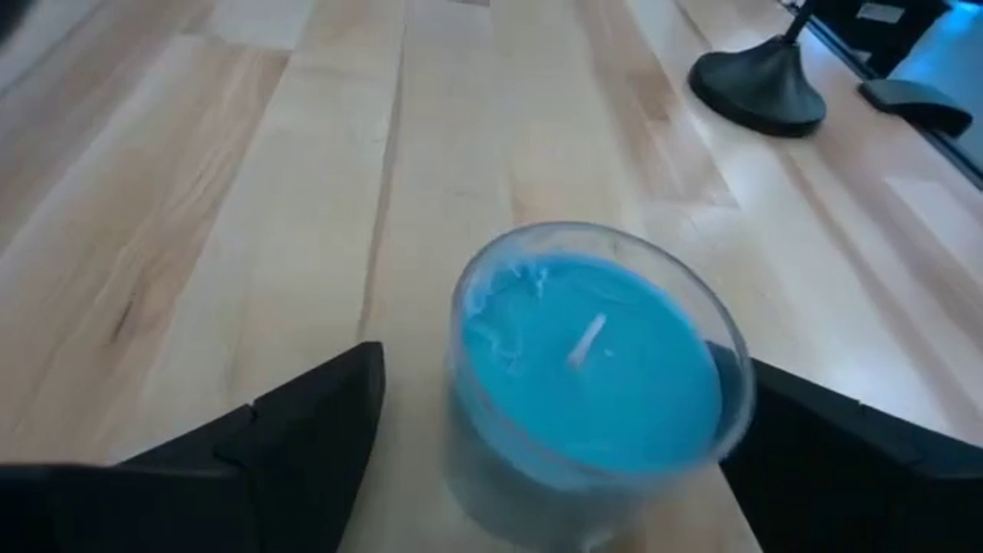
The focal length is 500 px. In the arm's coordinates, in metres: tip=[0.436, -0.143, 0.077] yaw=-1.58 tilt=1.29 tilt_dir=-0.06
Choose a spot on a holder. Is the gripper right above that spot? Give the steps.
Holder: pixel (592, 377)
Spot straight below the gripper: (540, 368)
Offset right in the image ~ 0.002 m
Offset up in the image ~ -0.020 m
Image right, in the arm's axes = (cos(yaw), sin(yaw)) = (cos(-1.58), sin(-1.58)) = (-0.009, -1.000)
Image up, in the arm's axes = (-sin(yaw), cos(yaw)) = (1.000, -0.009)
Move = offset right * image right + offset up * image up = 0.002 * (-0.009, -1.000) + (-0.020) * (1.000, -0.009) = (-0.020, -0.002) m
Target = tip + move = (0.436, -0.143) + (-0.020, -0.002) = (0.416, -0.145) m
Distance to move = sqrt((-0.020)**2 + (-0.002)**2) = 0.02010 m
Lined up (within 0.02 m)? 0.02010 >= 0.02, so no
